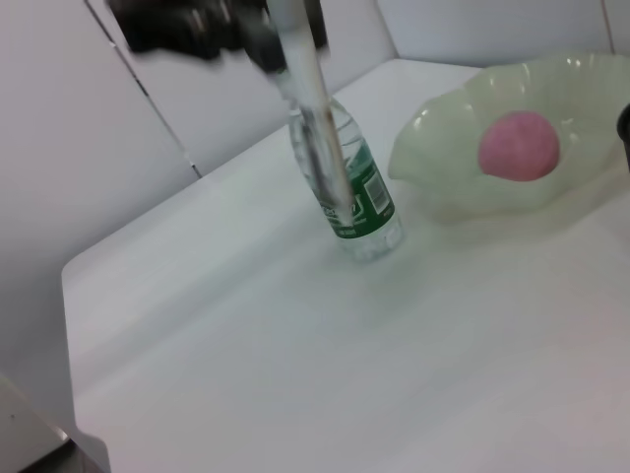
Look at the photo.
Give me the range from the camera to the point at (546, 188). Tell me briefly. Answer: That's 44.7 centimeters.
Work out how far the point at (374, 342) is from the camera's viewpoint. Tell me briefly. Answer: Maybe 44.0 centimeters.
So how far away from us is the point at (258, 335) in this picture? Tell me briefly. Answer: Close to 51.0 centimeters.
Compute the norm of the vector from the point at (546, 188) to the point at (374, 342). Tell me briefly. Answer: Straight line: 17.2 centimeters.
Check whether the point at (346, 24) lies at a greater depth than the point at (303, 300). Answer: yes
Estimate the camera's range to the point at (490, 379). Tell me briefly. Answer: 36.9 centimeters, roughly.
